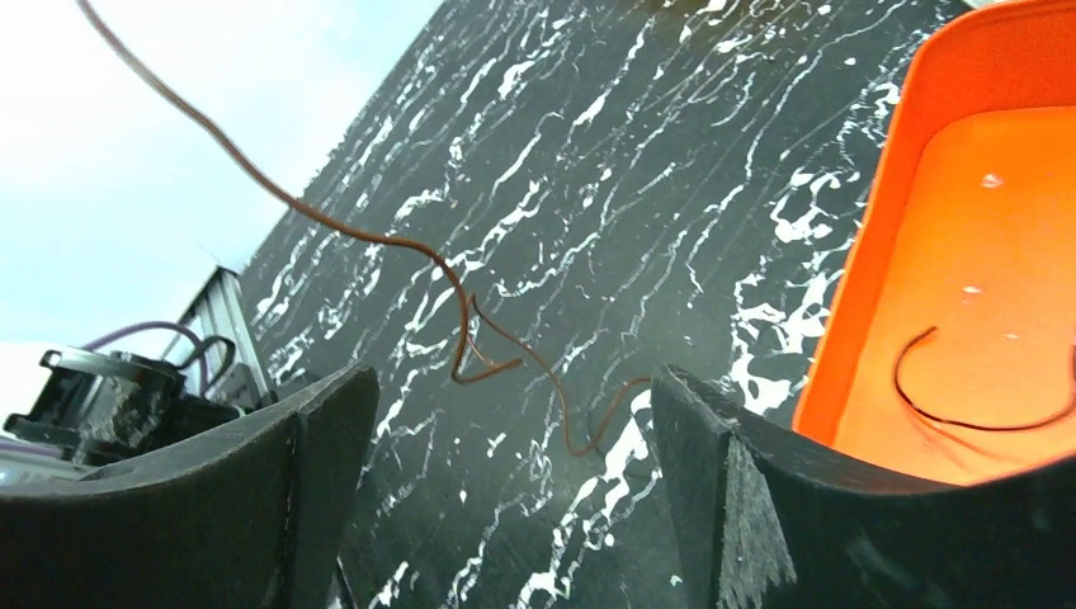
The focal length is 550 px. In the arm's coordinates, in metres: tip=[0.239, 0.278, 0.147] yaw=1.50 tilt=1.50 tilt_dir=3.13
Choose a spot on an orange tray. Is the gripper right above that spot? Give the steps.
Orange tray: at (962, 259)
Where the gripper would land: (697, 489)
Gap right in the picture ≈ 0.124 m
Gap up in the picture ≈ 0.066 m
Picture right, in the arm's axes = (cos(yaw), sin(yaw)) = (cos(1.50), sin(1.50)) = (0.071, 0.997)
Picture up, in the arm's axes = (-sin(yaw), cos(yaw)) = (-0.997, 0.071)
Move = gap right × picture right + gap up × picture up = 0.124 × (0.071, 0.997) + 0.066 × (-0.997, 0.071) = (-0.057, 0.128) m
Goal = tip + move = (0.239, 0.278) + (-0.057, 0.128) = (0.182, 0.406) m
Length of the move = √((-0.057)² + 0.128²) = 0.140 m
Lined up (within 0.02 m)? 0.140 ≥ 0.02, so no
